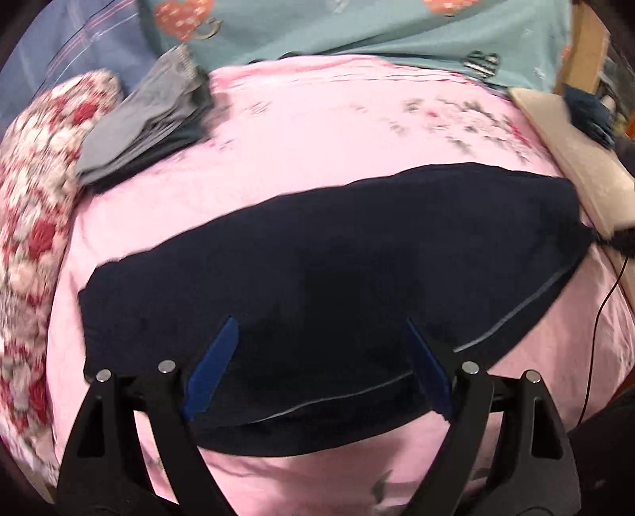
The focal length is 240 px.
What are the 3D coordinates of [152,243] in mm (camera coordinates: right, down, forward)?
(-202, -13, 251)

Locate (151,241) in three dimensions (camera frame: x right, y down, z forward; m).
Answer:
(-0.206, -0.015, 0.253)

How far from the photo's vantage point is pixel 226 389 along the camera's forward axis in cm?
15.1

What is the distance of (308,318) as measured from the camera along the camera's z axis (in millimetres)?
174

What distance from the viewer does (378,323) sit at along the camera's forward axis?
172 millimetres

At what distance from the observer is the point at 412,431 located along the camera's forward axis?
0.145m

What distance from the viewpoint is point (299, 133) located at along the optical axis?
0.326 meters

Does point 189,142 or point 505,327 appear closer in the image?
point 505,327

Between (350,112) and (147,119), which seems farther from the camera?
(350,112)

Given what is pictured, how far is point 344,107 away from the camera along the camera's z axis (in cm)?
35.6

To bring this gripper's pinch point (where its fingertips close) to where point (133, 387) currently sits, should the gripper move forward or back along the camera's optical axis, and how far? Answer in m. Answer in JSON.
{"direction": "back", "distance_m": 0.073}

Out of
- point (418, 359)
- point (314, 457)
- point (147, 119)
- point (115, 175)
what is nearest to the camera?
point (418, 359)

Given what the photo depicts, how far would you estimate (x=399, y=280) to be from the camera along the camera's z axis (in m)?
0.186

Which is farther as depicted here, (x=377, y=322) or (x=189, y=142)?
(x=189, y=142)

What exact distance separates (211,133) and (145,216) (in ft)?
0.565

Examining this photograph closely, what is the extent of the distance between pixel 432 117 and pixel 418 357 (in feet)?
1.372

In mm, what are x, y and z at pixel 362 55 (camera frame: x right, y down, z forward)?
(99, -433, 397)

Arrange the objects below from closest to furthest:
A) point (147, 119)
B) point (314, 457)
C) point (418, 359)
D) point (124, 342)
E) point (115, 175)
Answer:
point (418, 359)
point (314, 457)
point (124, 342)
point (147, 119)
point (115, 175)

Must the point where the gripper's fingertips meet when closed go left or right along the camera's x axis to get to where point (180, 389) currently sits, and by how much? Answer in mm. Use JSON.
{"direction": "left", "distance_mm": 46}

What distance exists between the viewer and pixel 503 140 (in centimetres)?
33.9

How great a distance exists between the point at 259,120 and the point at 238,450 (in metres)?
0.425

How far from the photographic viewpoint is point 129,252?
0.806ft

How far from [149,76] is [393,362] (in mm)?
492

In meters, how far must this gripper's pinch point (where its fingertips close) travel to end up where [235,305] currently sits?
0.079

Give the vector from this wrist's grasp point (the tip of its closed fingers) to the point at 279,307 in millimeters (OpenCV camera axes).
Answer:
(-27, 6, 47)

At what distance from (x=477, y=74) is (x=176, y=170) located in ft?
2.472

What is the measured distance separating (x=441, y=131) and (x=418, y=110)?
6.3 centimetres
